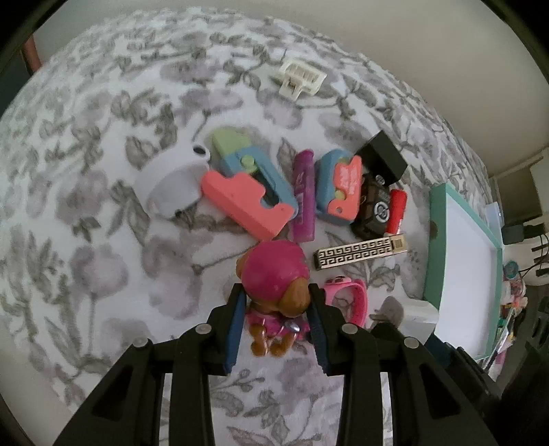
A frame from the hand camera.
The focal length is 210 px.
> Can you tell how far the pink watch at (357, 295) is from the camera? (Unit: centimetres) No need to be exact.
Close to 17 cm.
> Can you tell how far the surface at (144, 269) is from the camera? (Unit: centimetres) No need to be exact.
Close to 14 cm.
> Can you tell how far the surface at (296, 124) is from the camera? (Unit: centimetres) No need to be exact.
Close to 20 cm.
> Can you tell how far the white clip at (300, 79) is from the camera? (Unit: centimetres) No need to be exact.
Close to 18 cm.
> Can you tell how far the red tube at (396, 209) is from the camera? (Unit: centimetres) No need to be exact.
Close to 18 cm.
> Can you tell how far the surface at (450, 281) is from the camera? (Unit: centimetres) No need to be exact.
Close to 21 cm.
